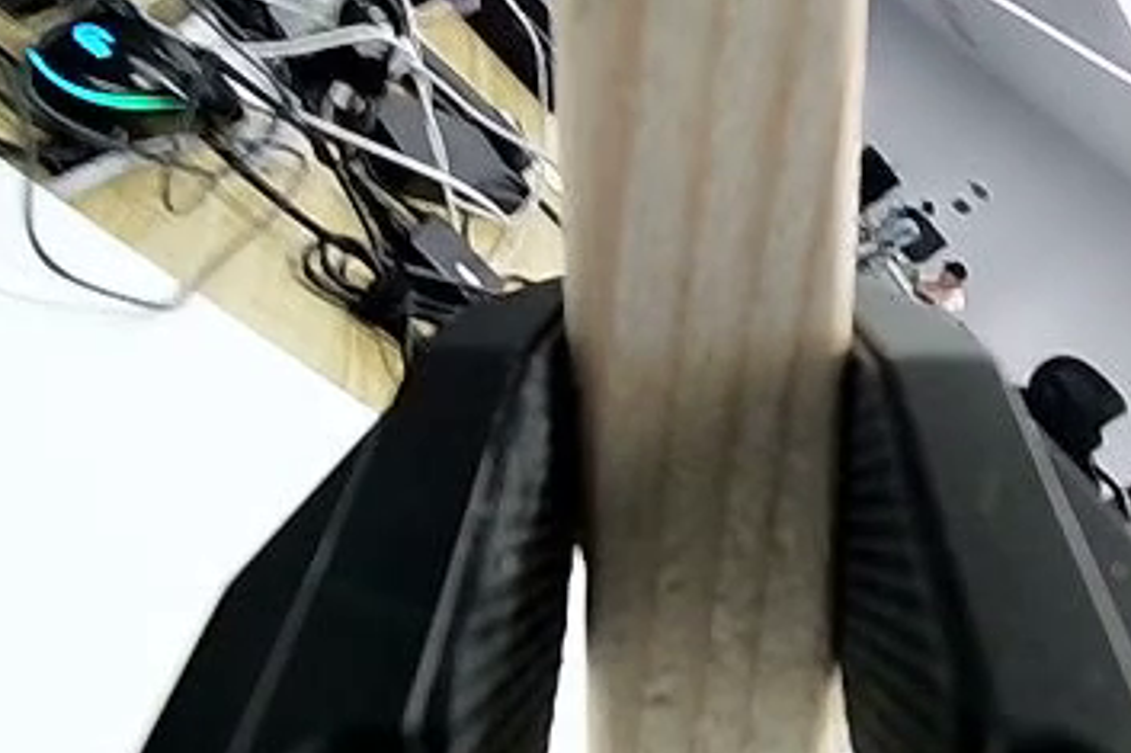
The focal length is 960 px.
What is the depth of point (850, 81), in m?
0.074
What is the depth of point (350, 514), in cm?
6.4
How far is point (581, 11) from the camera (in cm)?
7.2
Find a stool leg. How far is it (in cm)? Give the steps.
Location: (703, 286)
Edge pixels: (578, 381), (837, 381)
Span in the image = 837 - 578 = 259 px
Actual span ~ 2.1 cm
Depth = focal length * actual span / span in the image = 960 * 2.1 / 259 = 7.8 cm
